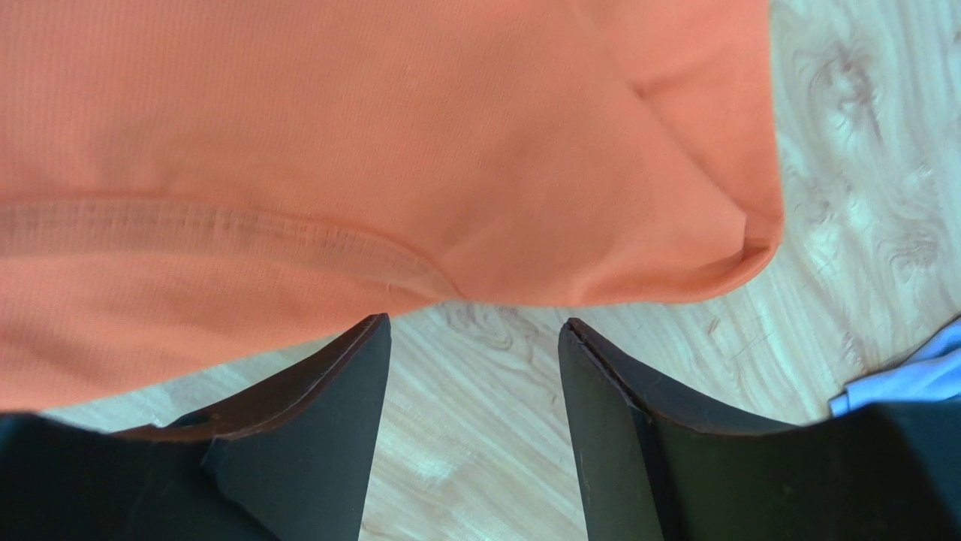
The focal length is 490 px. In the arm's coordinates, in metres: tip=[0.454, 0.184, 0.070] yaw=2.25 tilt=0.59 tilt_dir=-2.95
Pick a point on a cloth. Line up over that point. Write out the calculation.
Cloth: pixel (295, 166)
Where the gripper would land: (440, 276)
Error right in the picture ≈ -0.047 m
Error up in the picture ≈ 0.045 m
Picture right, in the arm's axes = (cos(yaw), sin(yaw)) = (cos(2.25), sin(2.25)) = (-0.628, 0.778)
Picture up, in the arm's axes = (-sin(yaw), cos(yaw)) = (-0.778, -0.628)
Move = error right · picture right + error up · picture up = -0.047 · (-0.628, 0.778) + 0.045 · (-0.778, -0.628) = (-0.005, -0.065) m
New position = tip + move = (0.454, 0.184) + (-0.005, -0.065) = (0.449, 0.119) m
Length of the move = √((-0.005)² + (-0.065)²) = 0.065 m
Lined up before the move (within 0.02 m)? 0.065 ≥ 0.02, so no
